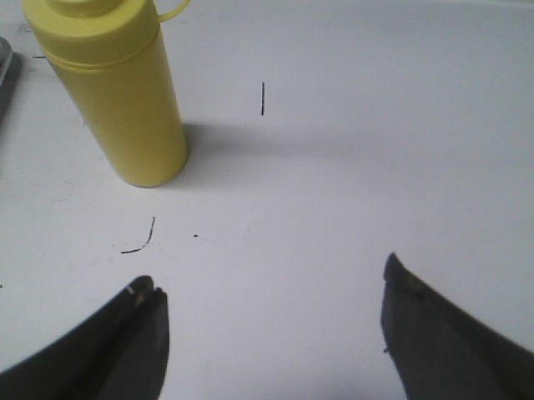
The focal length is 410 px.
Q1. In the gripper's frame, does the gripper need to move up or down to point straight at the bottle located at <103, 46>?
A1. up

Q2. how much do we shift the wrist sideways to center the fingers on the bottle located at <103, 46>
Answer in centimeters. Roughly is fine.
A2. left: 8 centimeters

